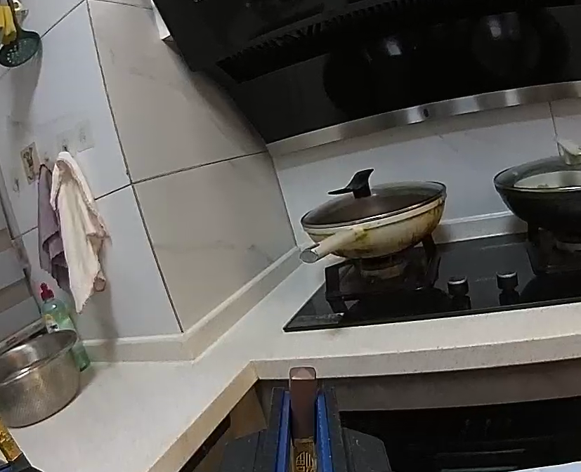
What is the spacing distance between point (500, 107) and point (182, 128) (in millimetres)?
771

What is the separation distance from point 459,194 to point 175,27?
81.3 centimetres

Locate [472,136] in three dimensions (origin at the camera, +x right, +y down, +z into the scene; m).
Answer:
(0.461, -0.267, 1.035)

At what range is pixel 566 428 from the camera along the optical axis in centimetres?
55.4

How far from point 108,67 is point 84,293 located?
1.431ft

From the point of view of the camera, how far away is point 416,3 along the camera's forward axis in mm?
773

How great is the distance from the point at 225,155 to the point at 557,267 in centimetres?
78.7

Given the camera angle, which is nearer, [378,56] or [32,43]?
[32,43]

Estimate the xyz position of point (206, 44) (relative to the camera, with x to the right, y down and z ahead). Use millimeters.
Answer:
(-185, -429, 893)

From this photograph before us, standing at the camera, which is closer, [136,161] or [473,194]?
[136,161]

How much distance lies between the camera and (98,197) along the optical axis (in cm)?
80.1

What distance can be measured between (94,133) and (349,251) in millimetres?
553

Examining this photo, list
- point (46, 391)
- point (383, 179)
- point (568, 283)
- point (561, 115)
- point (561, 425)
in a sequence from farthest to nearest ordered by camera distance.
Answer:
point (383, 179)
point (561, 115)
point (46, 391)
point (568, 283)
point (561, 425)

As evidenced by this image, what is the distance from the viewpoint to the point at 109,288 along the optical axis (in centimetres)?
85.8

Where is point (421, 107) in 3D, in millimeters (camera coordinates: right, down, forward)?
(316, -322, 1004)

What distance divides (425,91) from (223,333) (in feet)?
2.376

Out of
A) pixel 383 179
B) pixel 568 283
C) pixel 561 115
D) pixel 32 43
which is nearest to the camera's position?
pixel 568 283

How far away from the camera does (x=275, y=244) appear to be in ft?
3.966

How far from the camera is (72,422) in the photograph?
2.177ft

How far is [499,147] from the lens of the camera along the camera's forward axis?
3.330 ft

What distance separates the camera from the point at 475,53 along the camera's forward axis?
86.6cm

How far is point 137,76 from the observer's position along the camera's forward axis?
81.2cm

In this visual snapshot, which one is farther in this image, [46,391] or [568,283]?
[46,391]
